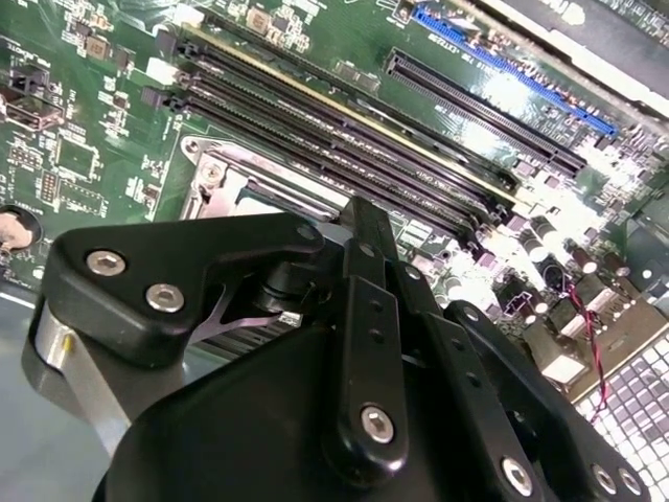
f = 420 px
If I drew a straight line from the spot at (486,117) to the spot at (229,280), how long would it be?
A. 5.1 cm
B. 3.4 cm
C. 11.9 cm
D. 7.8 cm

C

From the camera, how far is the spot at (166,137)?
A. 12.0 cm
B. 17.7 cm

B

Along the viewing direction, how far away is the spot at (229,280)?
A. 4.6 cm
B. 9.8 cm

B

What depth would a depth sensor at the camera report for the spot at (486,117)?
A. 15.9 cm
B. 9.2 cm

A

What is the distance between the camera and the spot at (264,138)?
A. 30.8 cm
B. 55.1 cm
C. 98.8 cm
D. 17.2 cm

D

